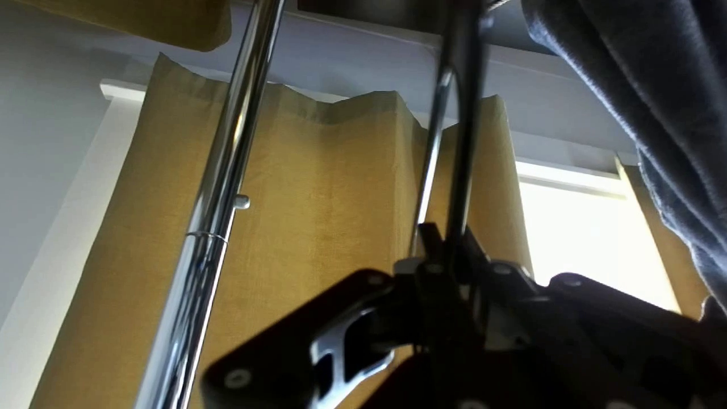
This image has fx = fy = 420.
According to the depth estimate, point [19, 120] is one hundred three centimetres from the camera.
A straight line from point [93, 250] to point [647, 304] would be eighty-nine centimetres long.
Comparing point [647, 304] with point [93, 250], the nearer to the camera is point [647, 304].
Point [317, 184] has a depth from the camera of one hundred two centimetres.
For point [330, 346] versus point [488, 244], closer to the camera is point [330, 346].
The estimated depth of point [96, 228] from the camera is ninety centimetres.
